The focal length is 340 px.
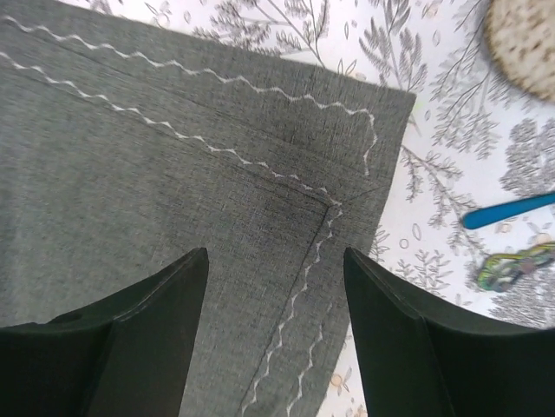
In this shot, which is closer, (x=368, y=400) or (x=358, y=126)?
(x=368, y=400)

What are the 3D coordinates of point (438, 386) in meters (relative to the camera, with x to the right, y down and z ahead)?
(0.030, 0.032, 0.063)

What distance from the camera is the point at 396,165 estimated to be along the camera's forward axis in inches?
8.70

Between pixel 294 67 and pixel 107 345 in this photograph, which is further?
pixel 294 67

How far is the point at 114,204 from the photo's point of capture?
0.229 meters

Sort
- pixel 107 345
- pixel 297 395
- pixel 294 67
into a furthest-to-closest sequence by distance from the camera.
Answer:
pixel 297 395 > pixel 294 67 > pixel 107 345

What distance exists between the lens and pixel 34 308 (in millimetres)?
240

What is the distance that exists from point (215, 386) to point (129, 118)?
19.5 cm

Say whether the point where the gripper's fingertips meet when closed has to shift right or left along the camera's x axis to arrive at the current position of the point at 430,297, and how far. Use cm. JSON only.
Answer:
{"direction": "right", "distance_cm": 4.2}

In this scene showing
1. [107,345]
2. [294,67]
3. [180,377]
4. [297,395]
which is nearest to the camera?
[107,345]

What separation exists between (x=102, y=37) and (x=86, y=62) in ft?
0.064

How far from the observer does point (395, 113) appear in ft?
0.713

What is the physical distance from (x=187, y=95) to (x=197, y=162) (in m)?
0.044

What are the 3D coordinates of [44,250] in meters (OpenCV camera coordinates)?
(-0.163, 0.027, 0.235)

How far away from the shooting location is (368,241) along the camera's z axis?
0.227 m

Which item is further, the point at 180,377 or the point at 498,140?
the point at 498,140

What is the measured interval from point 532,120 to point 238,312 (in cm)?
23.0

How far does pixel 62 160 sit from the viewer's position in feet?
0.746

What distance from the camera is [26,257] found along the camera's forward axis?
0.236 m

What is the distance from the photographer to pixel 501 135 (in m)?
0.216

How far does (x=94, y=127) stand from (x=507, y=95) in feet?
0.879

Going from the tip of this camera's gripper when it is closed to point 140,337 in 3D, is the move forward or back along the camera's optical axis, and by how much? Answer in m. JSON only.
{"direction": "back", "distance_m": 0.070}

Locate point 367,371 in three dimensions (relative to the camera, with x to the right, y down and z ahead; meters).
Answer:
(0.030, 0.053, 0.112)

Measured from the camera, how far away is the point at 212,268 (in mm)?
233

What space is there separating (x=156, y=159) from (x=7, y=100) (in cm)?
10.7

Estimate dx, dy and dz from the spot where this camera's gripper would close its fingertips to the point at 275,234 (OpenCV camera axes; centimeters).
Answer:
(0.0, -0.5, 8.0)

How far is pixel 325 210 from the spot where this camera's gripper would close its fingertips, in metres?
0.086
